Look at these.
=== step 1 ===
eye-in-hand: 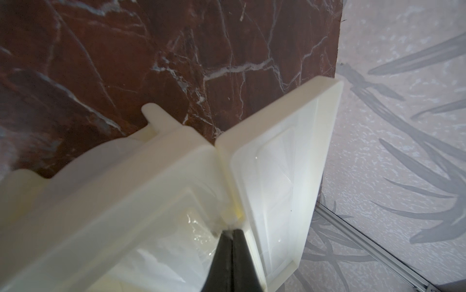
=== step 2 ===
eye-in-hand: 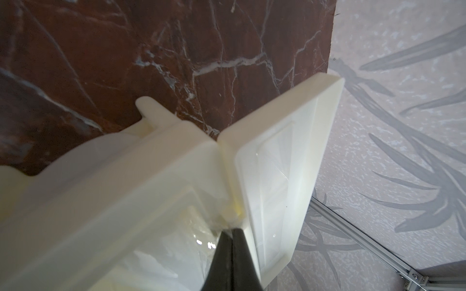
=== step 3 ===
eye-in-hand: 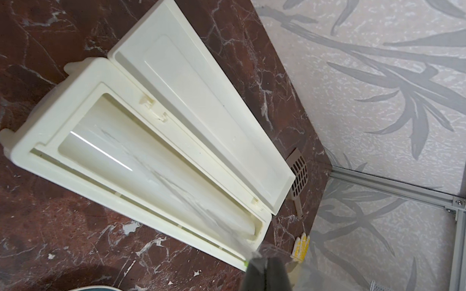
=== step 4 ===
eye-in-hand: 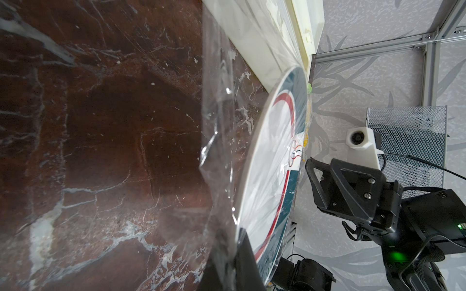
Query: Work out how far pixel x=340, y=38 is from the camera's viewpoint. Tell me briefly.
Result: The distance between the lens and pixel x=340, y=38 is 67.4 centimeters.
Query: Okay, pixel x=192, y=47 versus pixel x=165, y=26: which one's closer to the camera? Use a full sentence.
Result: Of pixel x=192, y=47 and pixel x=165, y=26, the one in front from the camera's view is pixel x=165, y=26.
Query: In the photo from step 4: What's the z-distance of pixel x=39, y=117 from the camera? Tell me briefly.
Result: From the lens, pixel x=39, y=117 is about 10.4 centimeters away.
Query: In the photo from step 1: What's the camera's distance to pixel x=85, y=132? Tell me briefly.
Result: Pixel x=85, y=132 sits 9.9 centimeters from the camera.
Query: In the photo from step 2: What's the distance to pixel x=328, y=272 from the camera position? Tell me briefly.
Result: The depth of pixel x=328, y=272 is 60.1 centimeters.
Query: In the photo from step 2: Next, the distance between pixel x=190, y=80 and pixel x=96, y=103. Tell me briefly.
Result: The distance separating pixel x=190, y=80 and pixel x=96, y=103 is roughly 6.1 centimeters.
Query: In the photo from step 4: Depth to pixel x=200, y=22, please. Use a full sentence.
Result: Relative to the camera, pixel x=200, y=22 sits at a depth of 19.9 centimeters.
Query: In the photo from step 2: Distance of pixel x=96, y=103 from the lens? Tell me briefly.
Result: By my estimate, pixel x=96, y=103 is 9.4 centimeters from the camera.
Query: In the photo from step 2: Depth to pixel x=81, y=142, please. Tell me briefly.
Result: Pixel x=81, y=142 appears at a camera distance of 9.7 centimeters.
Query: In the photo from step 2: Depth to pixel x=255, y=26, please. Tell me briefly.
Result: The camera's distance to pixel x=255, y=26 comes out to 14.3 centimeters.
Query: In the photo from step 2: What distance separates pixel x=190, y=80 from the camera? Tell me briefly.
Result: Pixel x=190, y=80 lies at roughly 12.5 centimeters from the camera.
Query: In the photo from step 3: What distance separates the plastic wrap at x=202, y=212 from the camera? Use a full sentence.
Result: In camera coordinates, the plastic wrap at x=202, y=212 has a depth of 33.7 centimeters.
